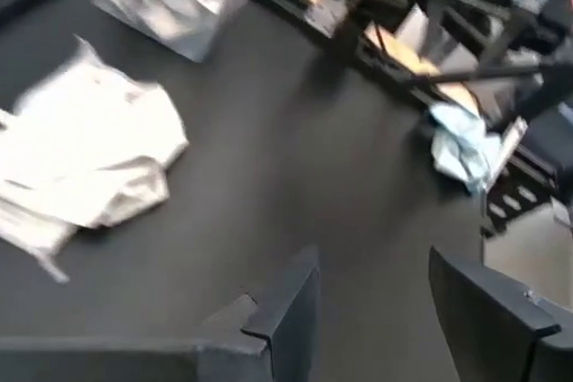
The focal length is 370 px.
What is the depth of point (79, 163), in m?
0.336
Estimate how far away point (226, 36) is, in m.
0.567
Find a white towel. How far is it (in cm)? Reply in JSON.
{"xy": [75, 157], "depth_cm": 33.7}
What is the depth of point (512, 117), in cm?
72.0
